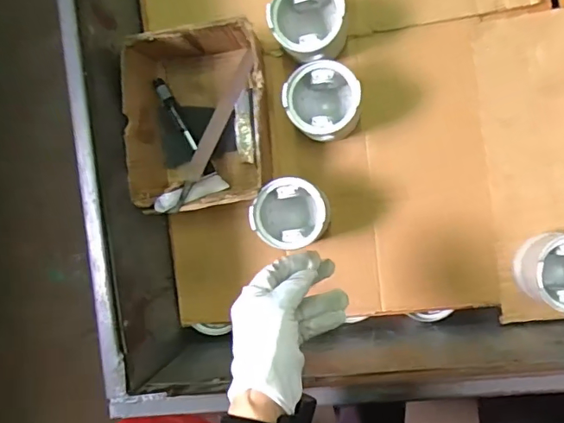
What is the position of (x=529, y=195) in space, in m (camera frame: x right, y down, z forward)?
(0.304, -0.020, 0.611)

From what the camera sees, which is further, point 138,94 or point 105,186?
point 138,94

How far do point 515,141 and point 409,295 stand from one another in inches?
9.10

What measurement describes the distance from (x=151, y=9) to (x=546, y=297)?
0.612 meters

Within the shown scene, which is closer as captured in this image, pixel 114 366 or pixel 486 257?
pixel 114 366

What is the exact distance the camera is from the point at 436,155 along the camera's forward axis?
63.4 centimetres

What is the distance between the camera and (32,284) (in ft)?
5.339

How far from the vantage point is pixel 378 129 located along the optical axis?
0.642m

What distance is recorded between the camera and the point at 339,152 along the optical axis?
651 mm

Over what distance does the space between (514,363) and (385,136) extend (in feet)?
0.998

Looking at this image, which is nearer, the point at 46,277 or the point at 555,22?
the point at 555,22

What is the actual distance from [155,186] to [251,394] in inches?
13.78

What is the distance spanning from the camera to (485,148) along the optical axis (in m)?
0.617

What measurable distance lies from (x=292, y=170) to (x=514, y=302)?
0.320 metres

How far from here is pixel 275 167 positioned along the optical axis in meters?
0.660

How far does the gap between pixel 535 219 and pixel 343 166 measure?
0.244 m

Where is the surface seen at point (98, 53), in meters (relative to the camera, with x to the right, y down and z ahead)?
(-0.212, -0.183, 0.578)

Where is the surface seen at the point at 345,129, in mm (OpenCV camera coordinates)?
(79, -101, 615)

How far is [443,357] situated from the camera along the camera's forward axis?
1.707 ft

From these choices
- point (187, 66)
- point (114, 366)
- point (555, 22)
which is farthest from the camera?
point (187, 66)

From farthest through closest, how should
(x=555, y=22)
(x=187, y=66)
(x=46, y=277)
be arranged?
(x=46, y=277) > (x=187, y=66) > (x=555, y=22)

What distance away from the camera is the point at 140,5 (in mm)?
693

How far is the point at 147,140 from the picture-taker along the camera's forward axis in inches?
25.35
